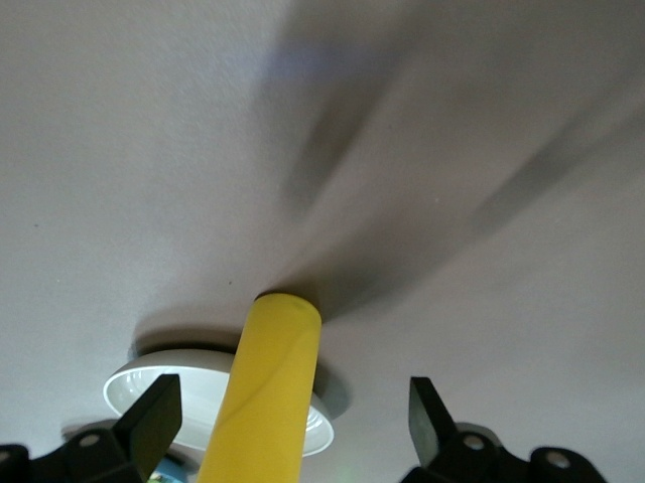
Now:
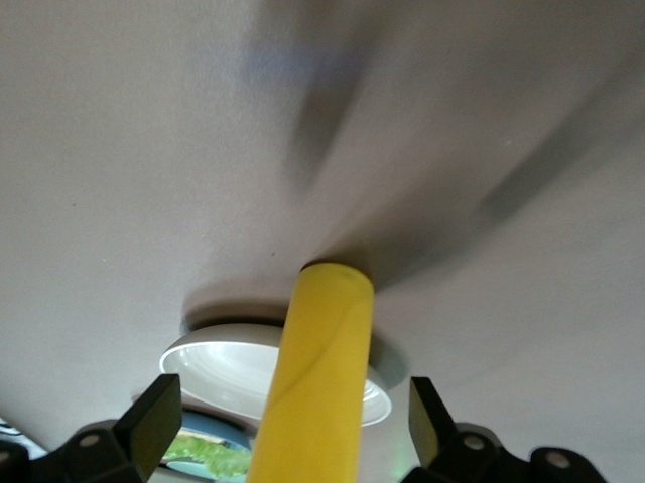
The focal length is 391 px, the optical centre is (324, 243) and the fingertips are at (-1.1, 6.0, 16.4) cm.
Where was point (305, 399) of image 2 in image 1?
[254, 419]
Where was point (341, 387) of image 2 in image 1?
[287, 408]
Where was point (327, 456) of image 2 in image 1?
[272, 470]
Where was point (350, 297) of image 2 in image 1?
[299, 326]
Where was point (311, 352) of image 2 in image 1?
[261, 375]
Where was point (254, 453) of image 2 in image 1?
[203, 470]
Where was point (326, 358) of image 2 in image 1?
[274, 381]
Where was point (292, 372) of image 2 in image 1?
[243, 392]
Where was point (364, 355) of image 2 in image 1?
[309, 381]
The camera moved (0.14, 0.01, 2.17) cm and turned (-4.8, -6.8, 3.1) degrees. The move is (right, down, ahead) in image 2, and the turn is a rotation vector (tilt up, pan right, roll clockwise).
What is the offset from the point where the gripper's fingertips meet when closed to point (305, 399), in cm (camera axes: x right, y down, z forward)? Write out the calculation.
Same point in image 1: (254, 419)
Lens distortion: small
With the camera's turn undone = (254, 419) rotated by (4.8, 6.8, -3.1) degrees = (311, 381)
Parallax in y = 381 - 399 = -18 px
Pixels from centre = 381 - 243 = 138 px
Depth = (focal length * move down - pixels from centre * move ahead) / parallax = (391 * 0.01 - 138 * 2.17) / (-18) = (3.91 - 299.46) / (-18) = -295.55 / (-18) = 16.4 cm
Right of the camera = (x - centre x) * depth / focal length = (305 - 324) * 16.4 / 391 = -0.8 cm
Down from the camera = (y - centre y) * depth / focal length = (399 - 243) * 16.4 / 391 = 6.5 cm
Offset = (right, down, depth) - fingertips = (-0.8, 6.5, 16.4) - (-1.1, 6.0, 16.4) = (0.3, 0.5, 0.0) cm
Between the fingers? yes
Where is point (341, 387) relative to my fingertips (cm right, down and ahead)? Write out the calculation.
Same point in image 1: (287, 408)
Lens distortion: small
With the camera's turn undone = (287, 408) rotated by (4.8, 6.8, -3.1) degrees = (342, 371)
Parallax in y = 371 - 387 = -16 px
Pixels from centre = 371 - 243 = 128 px
Depth = (focal length * move down - pixels from centre * move ahead) / parallax = (391 * 0.01 - 128 * 2.17) / (-16) = (3.91 - 277.76) / (-16) = -273.85 / (-16) = 17.1 cm
Right of the camera = (x - centre x) * depth / focal length = (341 - 324) * 17.1 / 391 = 0.7 cm
Down from the camera = (y - centre y) * depth / focal length = (387 - 243) * 17.1 / 391 = 6.3 cm
Offset = (right, down, depth) - fingertips = (0.7, 6.3, 17.1) - (-1.1, 6.0, 16.4) = (1.8, 0.3, 0.7) cm
Between the fingers? maybe
